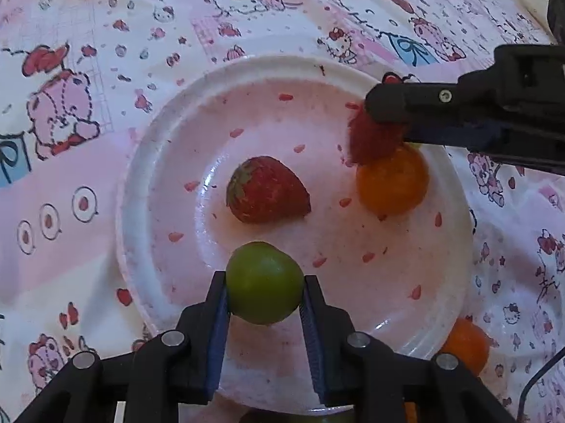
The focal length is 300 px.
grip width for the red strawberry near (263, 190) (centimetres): 3.8
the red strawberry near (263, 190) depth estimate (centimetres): 13.7
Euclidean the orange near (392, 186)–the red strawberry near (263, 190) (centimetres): 7.1
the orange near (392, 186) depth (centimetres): 15.1
